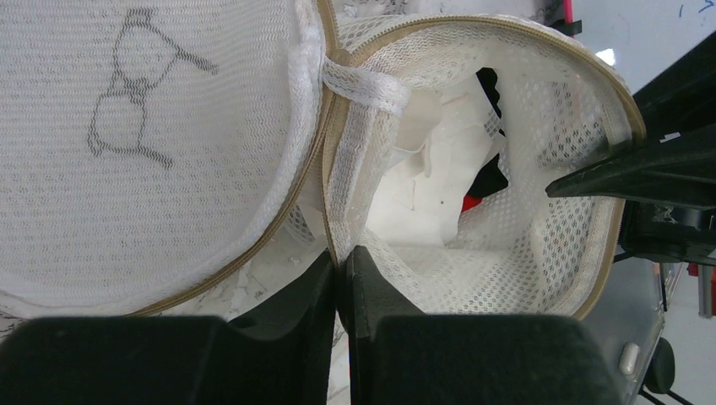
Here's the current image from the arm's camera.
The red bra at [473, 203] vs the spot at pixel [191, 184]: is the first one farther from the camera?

yes

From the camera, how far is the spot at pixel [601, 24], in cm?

Looks like 40.0 centimeters.

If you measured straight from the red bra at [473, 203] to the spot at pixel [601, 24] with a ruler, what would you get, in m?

Best guess: 0.321 meters.

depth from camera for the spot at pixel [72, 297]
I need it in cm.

Around 14.7 centimeters.

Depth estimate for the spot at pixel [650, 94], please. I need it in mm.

That's 154 millimeters.

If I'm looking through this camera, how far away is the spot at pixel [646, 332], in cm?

Maybe 77.0 centimeters.

